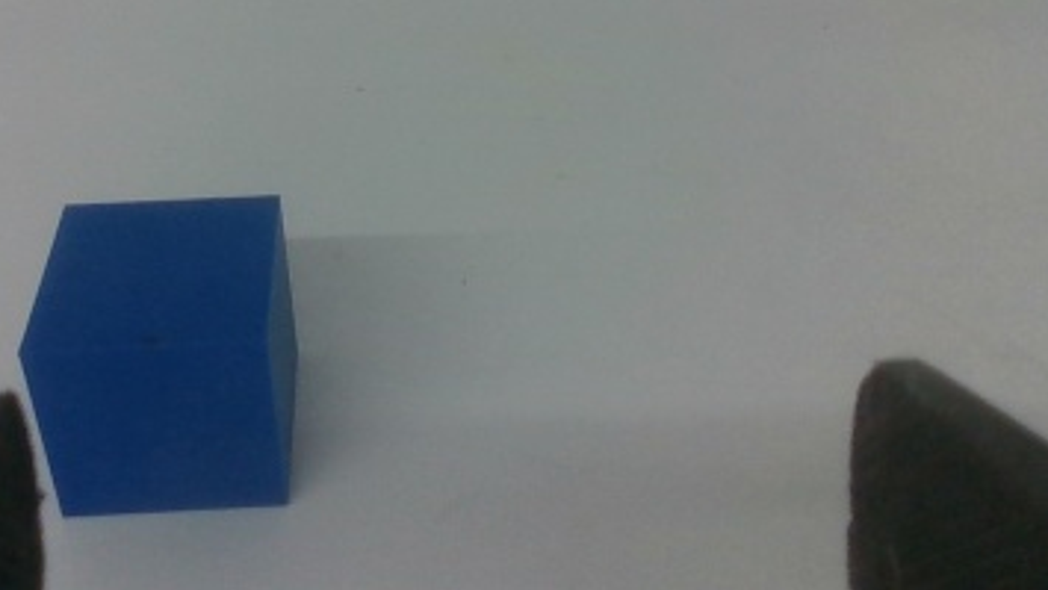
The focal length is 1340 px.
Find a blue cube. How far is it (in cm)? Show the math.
Pixel: (160, 328)
Endpoints: (150, 201), (167, 507)
Apparent span = √((167 − 150)² + (507 − 201)²) = 306 px
Actual span ≈ 6.7 cm
Depth = focal length × actual span ÷ apparent span = 1340 × 6.7 ÷ 306 = 29.3 cm
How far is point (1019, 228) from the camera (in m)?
0.37
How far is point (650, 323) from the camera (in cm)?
34.2
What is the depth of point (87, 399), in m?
0.27
